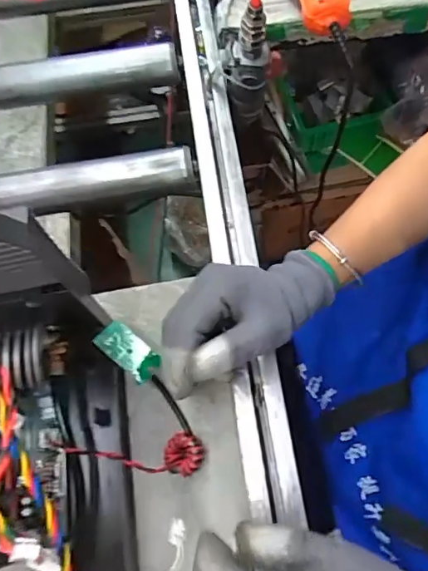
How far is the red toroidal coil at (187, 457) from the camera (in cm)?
36.7
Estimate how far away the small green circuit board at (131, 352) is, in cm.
37.7
